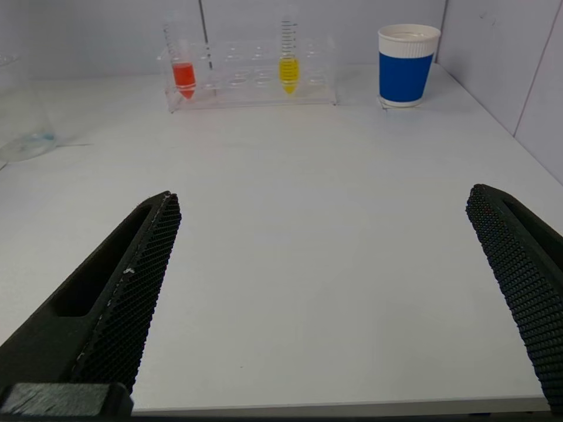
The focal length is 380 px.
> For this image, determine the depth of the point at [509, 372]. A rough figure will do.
22 centimeters
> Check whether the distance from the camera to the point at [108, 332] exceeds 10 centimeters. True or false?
false
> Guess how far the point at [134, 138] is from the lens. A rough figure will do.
49 centimeters
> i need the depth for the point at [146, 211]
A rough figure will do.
11 centimeters
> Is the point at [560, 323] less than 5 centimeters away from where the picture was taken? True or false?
false
